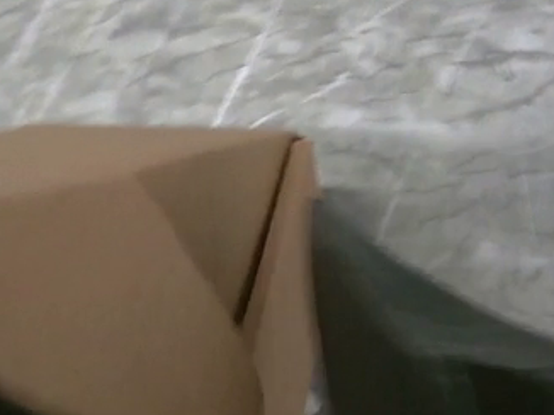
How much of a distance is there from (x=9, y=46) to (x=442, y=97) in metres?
0.193

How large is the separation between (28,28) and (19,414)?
233 mm

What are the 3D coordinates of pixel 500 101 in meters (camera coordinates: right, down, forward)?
(0.079, -0.038, 0.242)

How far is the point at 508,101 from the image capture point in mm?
241

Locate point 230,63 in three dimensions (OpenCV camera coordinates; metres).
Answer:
(-0.019, -0.058, 0.268)

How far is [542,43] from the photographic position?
24.2 cm

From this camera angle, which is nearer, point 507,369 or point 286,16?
point 507,369

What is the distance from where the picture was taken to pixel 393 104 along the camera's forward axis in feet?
0.821

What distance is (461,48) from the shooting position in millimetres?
248

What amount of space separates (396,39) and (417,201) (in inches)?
2.45

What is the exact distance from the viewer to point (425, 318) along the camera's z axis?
8.7cm

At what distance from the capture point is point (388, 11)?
0.257 meters

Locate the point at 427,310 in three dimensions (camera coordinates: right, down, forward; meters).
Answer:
(0.019, 0.013, 0.090)

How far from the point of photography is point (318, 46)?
0.855ft

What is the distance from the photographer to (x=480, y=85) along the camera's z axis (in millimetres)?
244

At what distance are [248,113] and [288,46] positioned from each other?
31 millimetres

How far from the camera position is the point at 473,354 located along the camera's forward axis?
2.83 inches

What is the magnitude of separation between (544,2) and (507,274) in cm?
9.9
